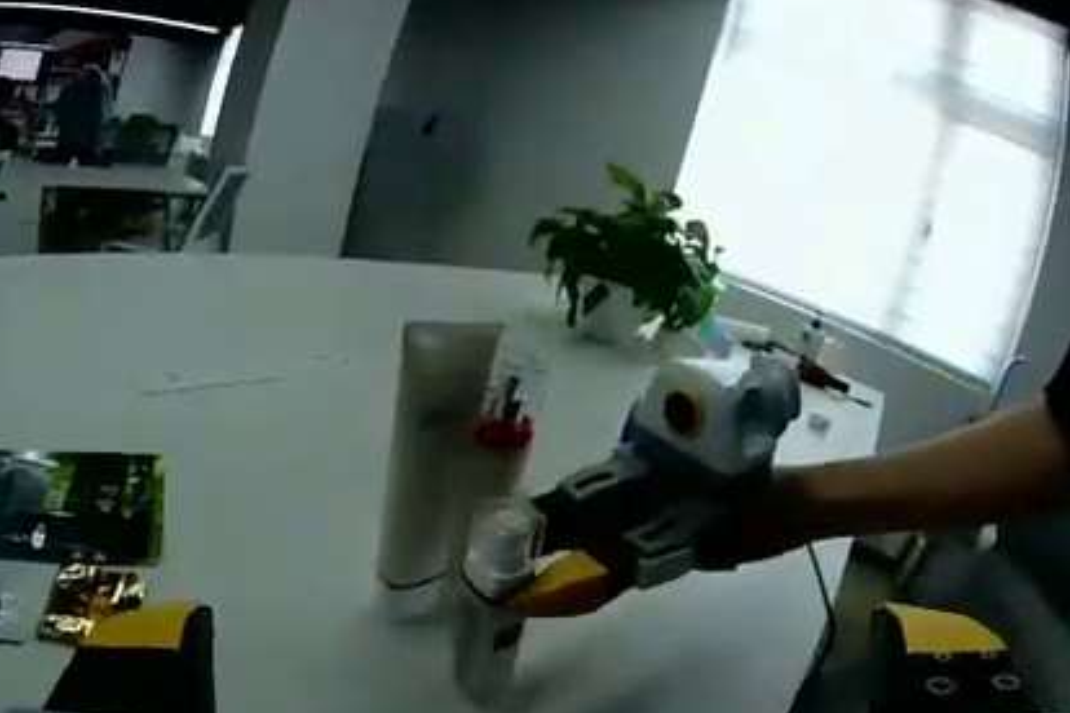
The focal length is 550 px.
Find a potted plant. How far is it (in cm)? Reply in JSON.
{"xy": [629, 264], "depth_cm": 104.5}
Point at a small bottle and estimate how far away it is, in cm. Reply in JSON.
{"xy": [502, 543], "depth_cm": 22.6}
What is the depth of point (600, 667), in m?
0.308
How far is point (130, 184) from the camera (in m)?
1.776
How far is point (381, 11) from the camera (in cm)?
250.0
